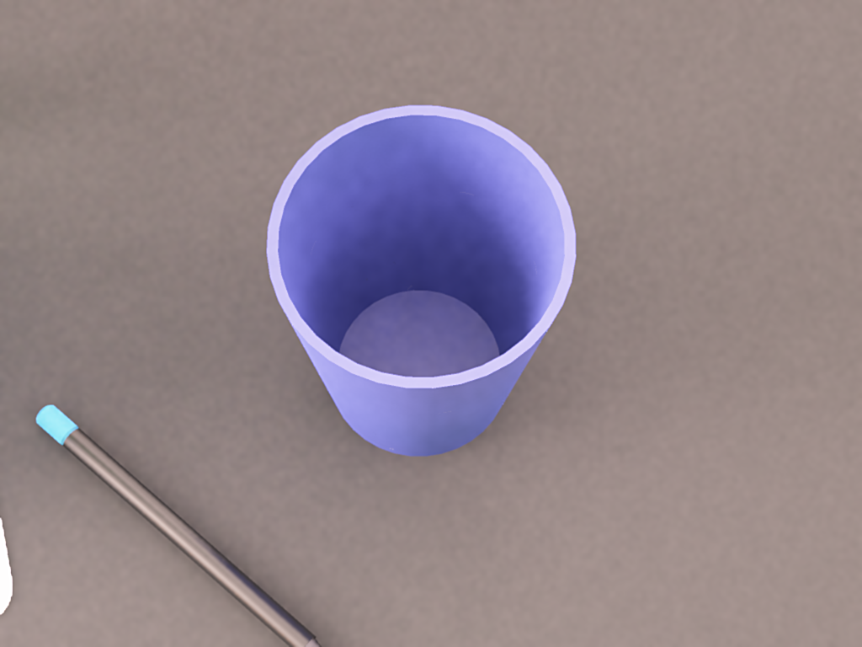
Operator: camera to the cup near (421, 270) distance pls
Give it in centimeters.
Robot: 57.1 centimeters
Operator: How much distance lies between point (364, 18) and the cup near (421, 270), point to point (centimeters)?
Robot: 10.8 centimeters
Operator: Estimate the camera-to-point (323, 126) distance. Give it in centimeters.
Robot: 60.9 centimeters
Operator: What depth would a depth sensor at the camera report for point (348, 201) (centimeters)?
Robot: 52.1 centimeters
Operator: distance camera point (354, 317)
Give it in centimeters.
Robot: 57.7 centimeters
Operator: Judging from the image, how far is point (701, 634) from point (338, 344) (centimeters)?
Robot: 14.7 centimeters
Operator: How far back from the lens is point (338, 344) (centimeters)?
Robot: 57.2 centimeters
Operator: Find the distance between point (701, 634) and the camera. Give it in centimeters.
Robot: 54.6 centimeters
